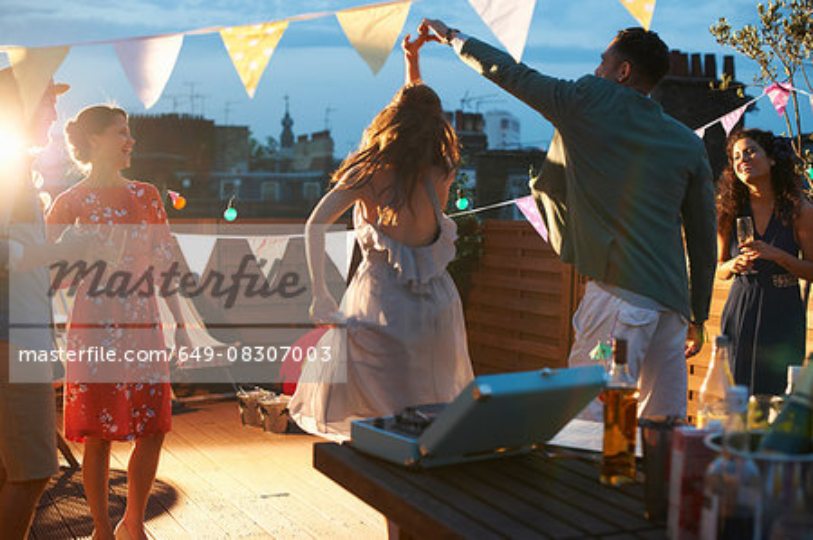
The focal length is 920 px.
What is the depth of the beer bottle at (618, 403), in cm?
152.5
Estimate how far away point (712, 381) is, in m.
1.780
